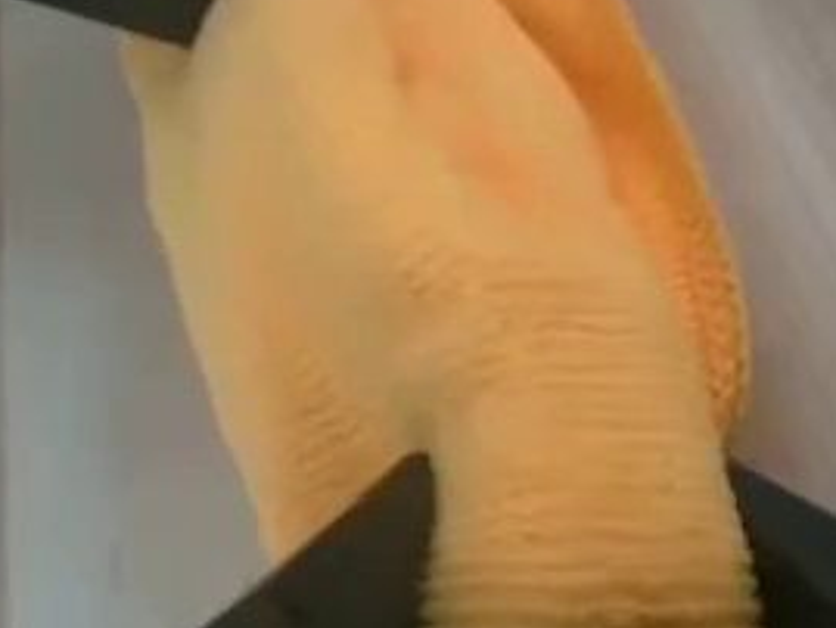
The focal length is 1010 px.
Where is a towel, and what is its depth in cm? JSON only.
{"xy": [439, 222], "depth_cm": 10.8}
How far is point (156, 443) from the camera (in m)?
0.149
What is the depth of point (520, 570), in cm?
8.1
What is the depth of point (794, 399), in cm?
11.6
